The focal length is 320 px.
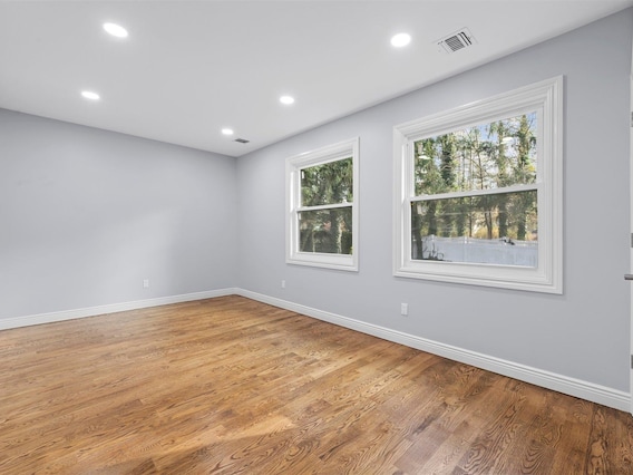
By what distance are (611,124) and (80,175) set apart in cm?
560

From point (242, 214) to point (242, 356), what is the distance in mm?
3262

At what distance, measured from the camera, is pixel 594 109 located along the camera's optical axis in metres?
2.14

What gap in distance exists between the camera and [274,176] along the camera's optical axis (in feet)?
16.6

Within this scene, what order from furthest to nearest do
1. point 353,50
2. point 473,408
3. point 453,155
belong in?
point 453,155 → point 353,50 → point 473,408

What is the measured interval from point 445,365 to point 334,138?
2827 millimetres

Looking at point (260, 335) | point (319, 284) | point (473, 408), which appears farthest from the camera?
point (319, 284)

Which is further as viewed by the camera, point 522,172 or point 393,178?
point 393,178

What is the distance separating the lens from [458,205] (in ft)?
9.73

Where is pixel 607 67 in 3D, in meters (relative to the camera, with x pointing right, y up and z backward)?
(1.94, 1.13, -2.09)

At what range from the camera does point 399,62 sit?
2.70m

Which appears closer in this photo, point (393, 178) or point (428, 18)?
point (428, 18)

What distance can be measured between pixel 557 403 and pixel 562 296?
2.38 feet

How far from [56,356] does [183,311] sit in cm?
170

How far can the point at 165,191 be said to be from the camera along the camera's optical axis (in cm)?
510

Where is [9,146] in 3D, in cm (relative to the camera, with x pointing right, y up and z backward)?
(-365, 108, -384)

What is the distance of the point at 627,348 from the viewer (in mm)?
2009

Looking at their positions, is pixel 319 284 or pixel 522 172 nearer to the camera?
pixel 522 172

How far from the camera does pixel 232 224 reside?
5878 mm

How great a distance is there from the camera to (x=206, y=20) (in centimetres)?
223

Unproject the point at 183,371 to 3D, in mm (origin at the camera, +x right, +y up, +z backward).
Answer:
(-1109, -1119, -2667)

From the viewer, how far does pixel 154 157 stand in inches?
196

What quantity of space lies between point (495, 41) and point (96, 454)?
145 inches
